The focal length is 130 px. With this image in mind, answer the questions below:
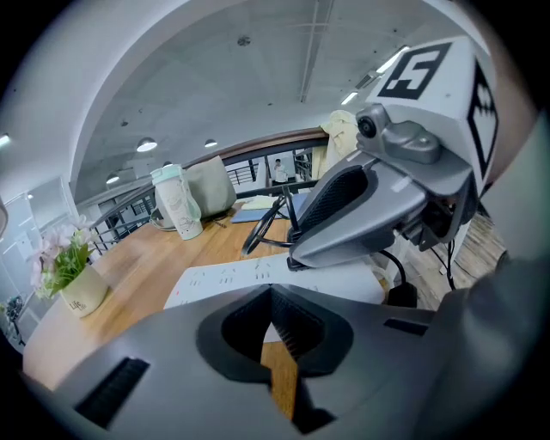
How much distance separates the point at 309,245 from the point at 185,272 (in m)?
0.17

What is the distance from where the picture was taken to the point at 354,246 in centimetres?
7.4

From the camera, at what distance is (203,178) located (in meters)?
0.37

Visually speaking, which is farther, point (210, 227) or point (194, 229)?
point (210, 227)

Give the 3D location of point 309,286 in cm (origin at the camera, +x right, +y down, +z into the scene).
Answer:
(3.4, 6.0, 10.8)

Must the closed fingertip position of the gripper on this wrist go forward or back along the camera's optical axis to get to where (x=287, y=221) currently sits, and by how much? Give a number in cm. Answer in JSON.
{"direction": "forward", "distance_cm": 19.0}

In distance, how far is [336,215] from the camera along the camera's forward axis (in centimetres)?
8.5

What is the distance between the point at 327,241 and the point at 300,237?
1.07 inches

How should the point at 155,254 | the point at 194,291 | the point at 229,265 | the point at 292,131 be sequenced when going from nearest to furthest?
the point at 194,291, the point at 229,265, the point at 155,254, the point at 292,131

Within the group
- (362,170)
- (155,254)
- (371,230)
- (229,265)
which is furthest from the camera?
(155,254)

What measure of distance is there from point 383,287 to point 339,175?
0.426ft

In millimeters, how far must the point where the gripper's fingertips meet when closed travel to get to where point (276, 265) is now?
31

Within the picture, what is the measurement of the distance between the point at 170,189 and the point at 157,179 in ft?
0.13

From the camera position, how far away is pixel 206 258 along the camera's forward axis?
0.742ft

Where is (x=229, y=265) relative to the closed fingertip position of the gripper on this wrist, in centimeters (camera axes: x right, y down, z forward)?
(-6.2, 0.4, 4.5)

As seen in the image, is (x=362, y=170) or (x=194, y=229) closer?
(x=362, y=170)

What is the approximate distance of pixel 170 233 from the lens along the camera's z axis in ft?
1.26

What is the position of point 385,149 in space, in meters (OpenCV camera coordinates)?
(0.082, -0.051, 0.069)

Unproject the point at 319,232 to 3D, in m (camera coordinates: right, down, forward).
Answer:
(0.034, 0.009, 0.090)

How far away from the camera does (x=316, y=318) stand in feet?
0.17

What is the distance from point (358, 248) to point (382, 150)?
7.4 centimetres

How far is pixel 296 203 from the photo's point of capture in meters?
0.37

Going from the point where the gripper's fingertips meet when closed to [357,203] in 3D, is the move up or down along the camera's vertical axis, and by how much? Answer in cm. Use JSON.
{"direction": "up", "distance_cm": 6.5}

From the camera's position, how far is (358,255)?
80 mm

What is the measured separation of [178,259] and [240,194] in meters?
0.46

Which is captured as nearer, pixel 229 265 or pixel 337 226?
pixel 337 226

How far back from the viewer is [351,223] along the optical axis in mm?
72
